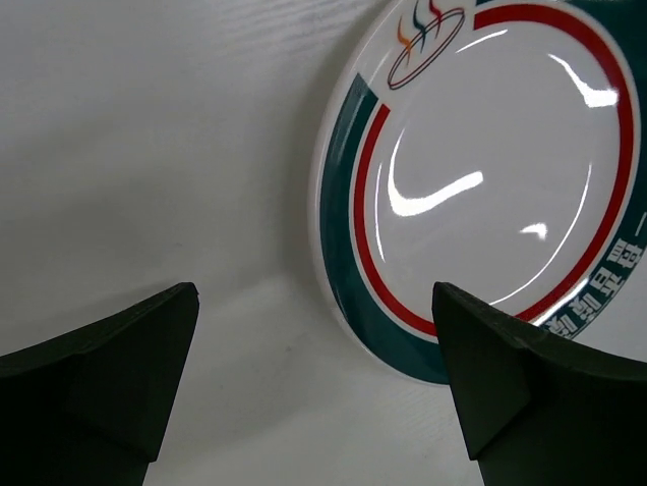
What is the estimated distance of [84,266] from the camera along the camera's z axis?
149 millimetres

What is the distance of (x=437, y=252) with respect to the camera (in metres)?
0.193

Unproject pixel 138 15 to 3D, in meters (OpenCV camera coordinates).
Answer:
(-0.060, -0.074, 0.130)

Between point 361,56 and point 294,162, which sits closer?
point 361,56

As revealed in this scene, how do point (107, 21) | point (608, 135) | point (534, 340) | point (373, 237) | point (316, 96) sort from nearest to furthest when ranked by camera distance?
1. point (534, 340)
2. point (107, 21)
3. point (316, 96)
4. point (373, 237)
5. point (608, 135)

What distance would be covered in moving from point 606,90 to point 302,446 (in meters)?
0.238

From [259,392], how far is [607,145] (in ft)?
0.723

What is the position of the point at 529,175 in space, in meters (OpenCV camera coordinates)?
(0.104, -0.034, 0.199)

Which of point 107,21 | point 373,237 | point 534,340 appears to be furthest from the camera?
point 373,237

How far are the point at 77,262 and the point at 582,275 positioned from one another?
0.817ft

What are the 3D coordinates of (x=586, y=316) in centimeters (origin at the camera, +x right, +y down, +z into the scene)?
(14.9, 4.1, 22.1)

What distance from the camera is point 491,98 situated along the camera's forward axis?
6.95 inches

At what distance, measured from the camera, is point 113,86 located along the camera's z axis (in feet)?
0.440

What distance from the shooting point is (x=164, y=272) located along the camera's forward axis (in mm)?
159

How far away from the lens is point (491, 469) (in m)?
0.098

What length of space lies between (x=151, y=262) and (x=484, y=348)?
0.124m

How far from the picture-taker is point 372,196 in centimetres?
17.0

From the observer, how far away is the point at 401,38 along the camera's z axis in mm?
145

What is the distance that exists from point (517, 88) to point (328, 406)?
0.590ft

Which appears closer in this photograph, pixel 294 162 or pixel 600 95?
pixel 294 162

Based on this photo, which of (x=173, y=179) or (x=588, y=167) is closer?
(x=173, y=179)

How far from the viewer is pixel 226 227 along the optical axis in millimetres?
161
